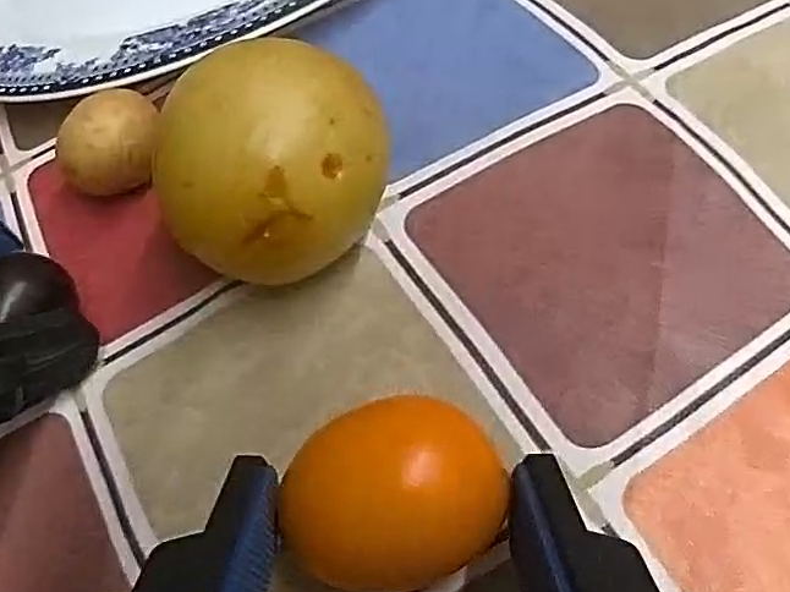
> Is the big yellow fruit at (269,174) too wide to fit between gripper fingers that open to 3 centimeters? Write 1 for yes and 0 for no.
1
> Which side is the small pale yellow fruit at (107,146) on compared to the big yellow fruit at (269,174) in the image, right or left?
left
